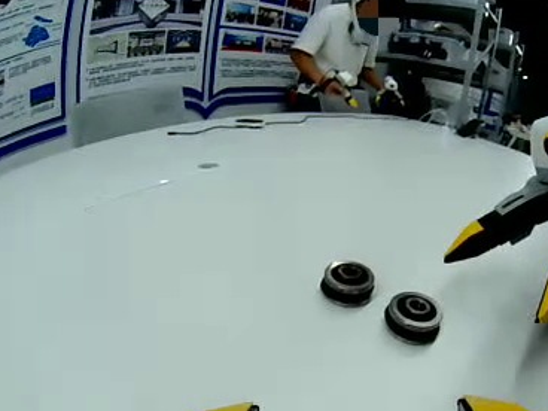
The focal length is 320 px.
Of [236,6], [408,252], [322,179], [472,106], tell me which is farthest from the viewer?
[472,106]

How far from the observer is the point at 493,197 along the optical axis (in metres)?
0.501

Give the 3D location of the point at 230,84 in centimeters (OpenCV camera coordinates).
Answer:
(-38.6, -95.7, 236.8)

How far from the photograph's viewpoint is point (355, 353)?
18.8cm

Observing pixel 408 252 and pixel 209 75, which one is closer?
pixel 408 252

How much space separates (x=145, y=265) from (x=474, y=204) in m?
0.492

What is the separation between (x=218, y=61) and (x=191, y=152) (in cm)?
183.9

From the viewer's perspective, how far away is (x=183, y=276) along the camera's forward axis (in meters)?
0.273

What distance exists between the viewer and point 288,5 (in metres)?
2.328

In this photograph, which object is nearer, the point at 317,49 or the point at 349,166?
the point at 349,166

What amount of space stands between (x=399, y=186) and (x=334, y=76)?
116.1cm

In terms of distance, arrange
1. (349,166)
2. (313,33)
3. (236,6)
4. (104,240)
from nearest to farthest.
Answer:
(104,240)
(349,166)
(313,33)
(236,6)

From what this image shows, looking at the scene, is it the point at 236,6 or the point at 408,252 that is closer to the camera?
the point at 408,252

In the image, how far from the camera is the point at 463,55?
2.014 m

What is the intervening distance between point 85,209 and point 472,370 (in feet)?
1.679

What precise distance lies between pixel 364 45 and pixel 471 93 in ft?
5.422

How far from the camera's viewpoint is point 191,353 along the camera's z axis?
7.54 inches

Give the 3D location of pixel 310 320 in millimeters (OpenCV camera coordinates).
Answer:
(25, 84, 220)

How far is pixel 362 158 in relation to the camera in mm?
665

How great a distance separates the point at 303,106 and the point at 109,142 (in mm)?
1093

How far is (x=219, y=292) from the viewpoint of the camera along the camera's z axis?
0.251m

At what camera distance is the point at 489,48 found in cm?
210.1

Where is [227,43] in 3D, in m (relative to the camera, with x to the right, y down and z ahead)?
(-0.424, -1.237, 2.196)
